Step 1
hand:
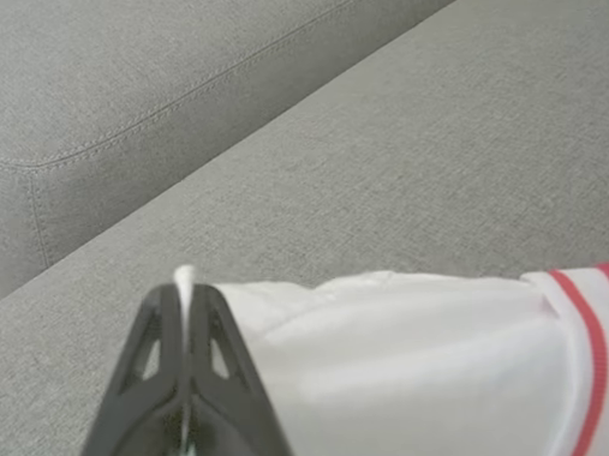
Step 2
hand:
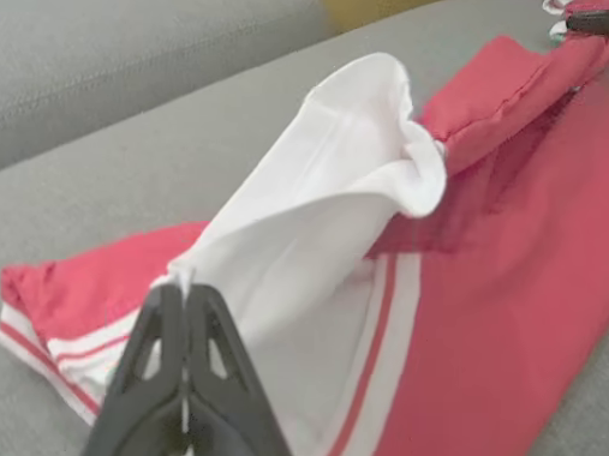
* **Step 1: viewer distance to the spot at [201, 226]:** 294 millimetres
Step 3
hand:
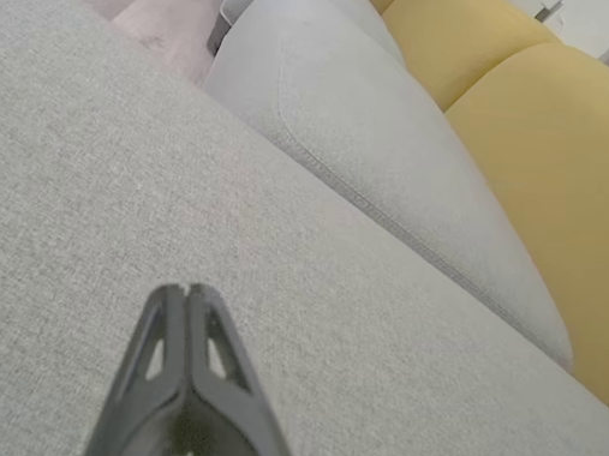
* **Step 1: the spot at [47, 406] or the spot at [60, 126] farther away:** The spot at [60, 126]
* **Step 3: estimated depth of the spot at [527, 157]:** 1313 millimetres
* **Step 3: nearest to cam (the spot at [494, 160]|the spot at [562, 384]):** The spot at [562, 384]
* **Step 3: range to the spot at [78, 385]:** 168 millimetres
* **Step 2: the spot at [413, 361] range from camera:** 228 millimetres
